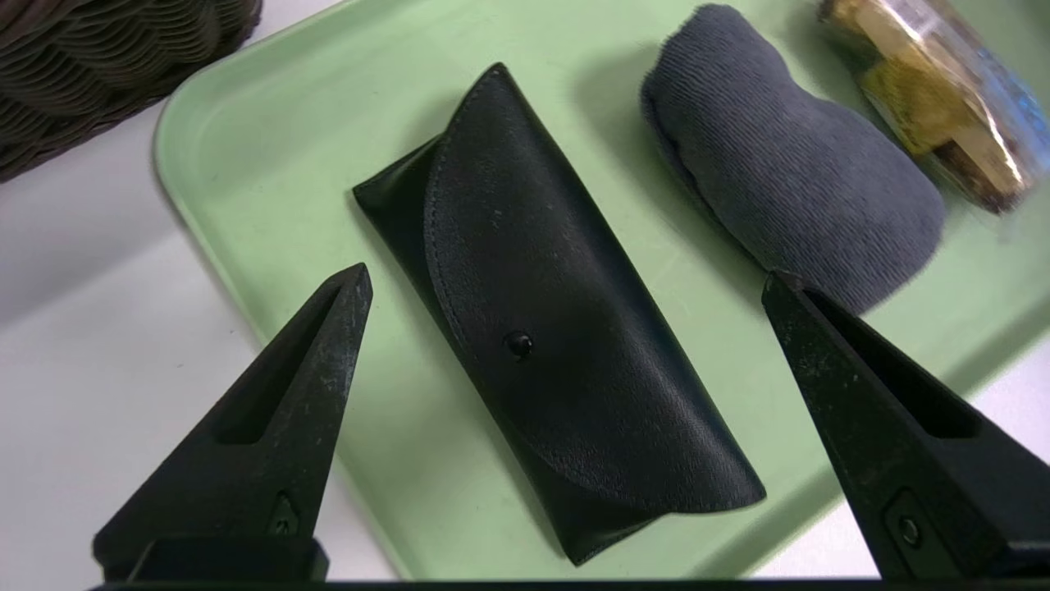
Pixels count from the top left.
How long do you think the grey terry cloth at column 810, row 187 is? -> about 115 mm
